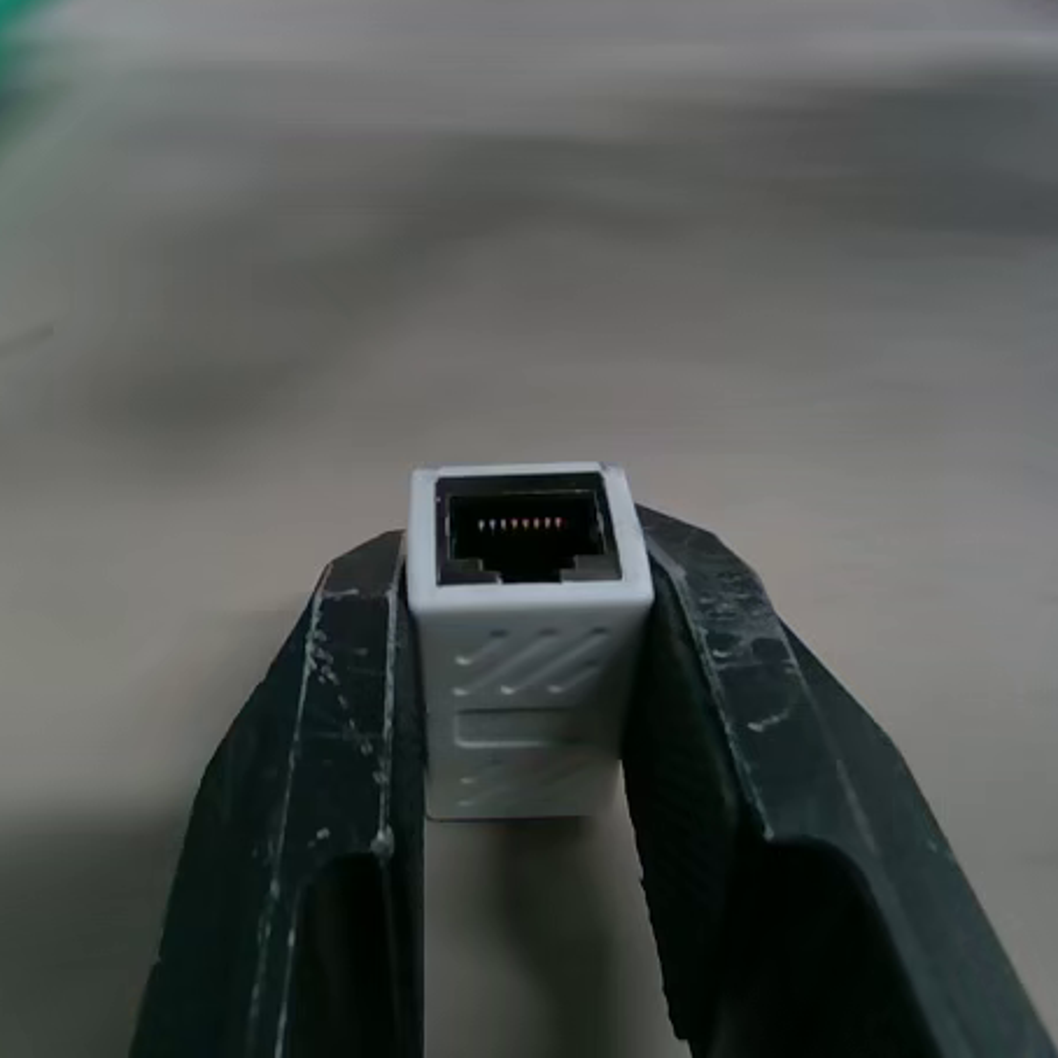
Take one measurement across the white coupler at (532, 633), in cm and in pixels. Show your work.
Actual span ≈ 3.6 cm
Edges: (525, 466), (541, 817)
Apparent span = sqrt((541 - 525)^2 + (817 - 466)^2) = 351 px
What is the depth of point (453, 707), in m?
0.084
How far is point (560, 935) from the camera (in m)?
0.086
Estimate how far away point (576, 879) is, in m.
0.090
